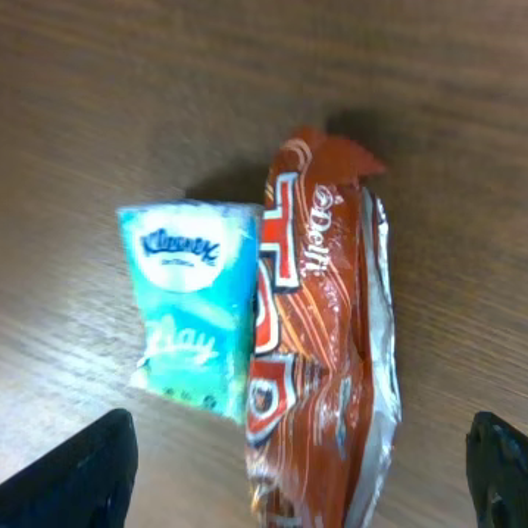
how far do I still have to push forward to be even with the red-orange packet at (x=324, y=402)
0.04 m
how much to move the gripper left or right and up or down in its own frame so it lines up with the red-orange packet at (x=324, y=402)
right 0.01 m, then down 0.03 m
